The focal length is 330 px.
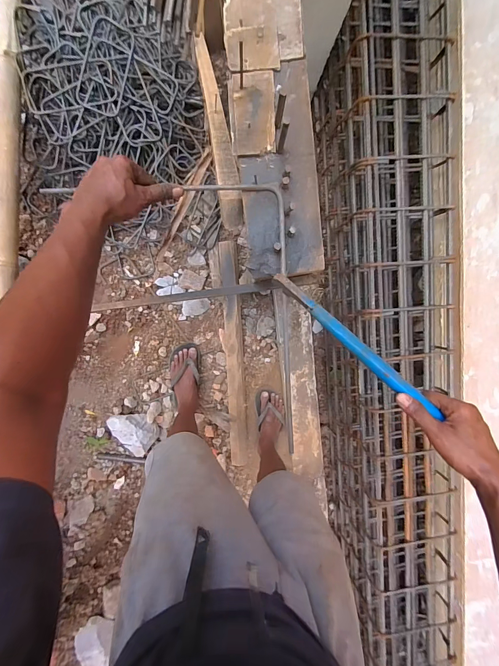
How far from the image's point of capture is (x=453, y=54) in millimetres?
868

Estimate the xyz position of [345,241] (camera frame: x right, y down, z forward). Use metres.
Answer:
(0.296, -0.283, 1.017)

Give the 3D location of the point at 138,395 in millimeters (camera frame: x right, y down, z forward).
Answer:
(-440, 245, 1298)

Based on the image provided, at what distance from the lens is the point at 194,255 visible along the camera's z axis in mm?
1265

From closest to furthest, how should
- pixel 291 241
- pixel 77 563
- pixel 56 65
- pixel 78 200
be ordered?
pixel 78 200, pixel 291 241, pixel 56 65, pixel 77 563

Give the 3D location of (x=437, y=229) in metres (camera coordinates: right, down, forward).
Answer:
(0.551, -0.303, 0.963)

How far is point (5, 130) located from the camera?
0.963 meters

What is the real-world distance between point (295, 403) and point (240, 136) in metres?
1.024

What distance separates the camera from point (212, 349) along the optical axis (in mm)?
1336

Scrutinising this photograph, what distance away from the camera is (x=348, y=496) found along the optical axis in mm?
1187

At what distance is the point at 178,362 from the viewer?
1282mm

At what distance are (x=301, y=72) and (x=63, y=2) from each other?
1.128 m

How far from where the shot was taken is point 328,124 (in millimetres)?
1093

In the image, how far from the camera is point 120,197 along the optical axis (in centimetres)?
44.1

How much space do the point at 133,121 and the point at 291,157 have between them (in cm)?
82.6

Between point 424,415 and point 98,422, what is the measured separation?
1154mm

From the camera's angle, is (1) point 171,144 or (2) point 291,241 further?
(1) point 171,144

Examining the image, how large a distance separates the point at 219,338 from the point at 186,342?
0.446ft

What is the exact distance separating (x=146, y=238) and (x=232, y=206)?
0.786 metres

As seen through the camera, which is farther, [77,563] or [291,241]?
[77,563]

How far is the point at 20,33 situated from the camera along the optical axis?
41.03 inches

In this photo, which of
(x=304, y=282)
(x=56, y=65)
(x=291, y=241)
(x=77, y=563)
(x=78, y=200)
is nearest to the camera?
(x=78, y=200)

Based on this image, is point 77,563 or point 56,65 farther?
point 77,563
